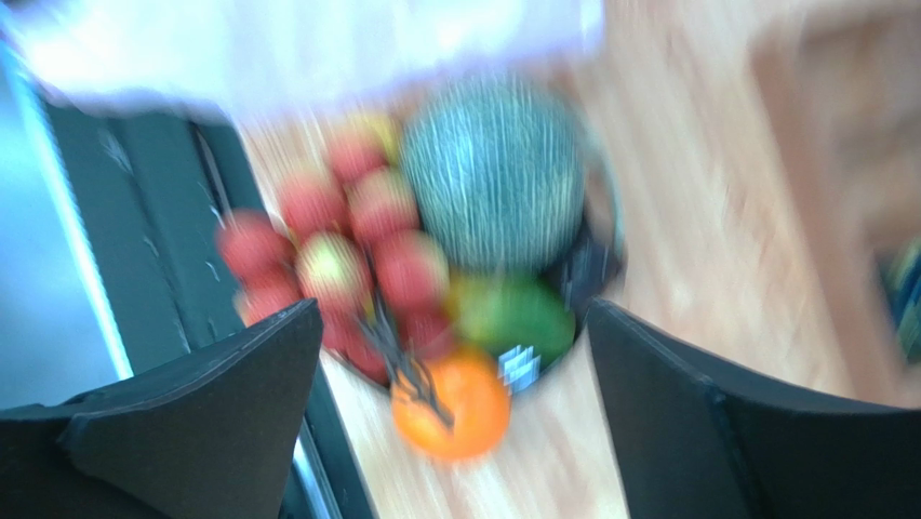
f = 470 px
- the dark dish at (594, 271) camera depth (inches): 11.5
